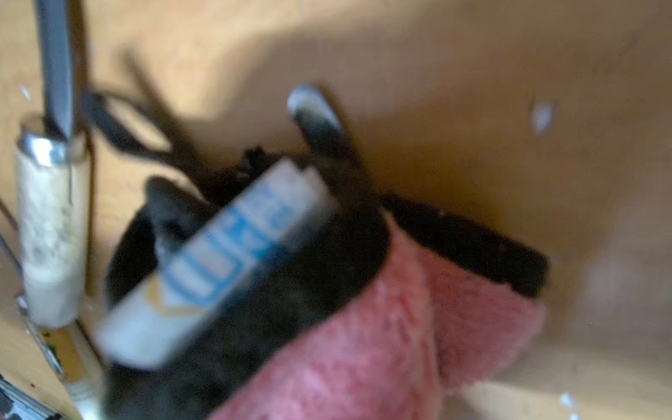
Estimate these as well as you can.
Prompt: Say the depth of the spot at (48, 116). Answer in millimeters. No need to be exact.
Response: 109

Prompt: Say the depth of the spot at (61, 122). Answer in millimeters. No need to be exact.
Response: 108

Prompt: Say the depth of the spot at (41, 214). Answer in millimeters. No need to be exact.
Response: 123

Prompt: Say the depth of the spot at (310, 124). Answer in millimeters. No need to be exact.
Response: 74

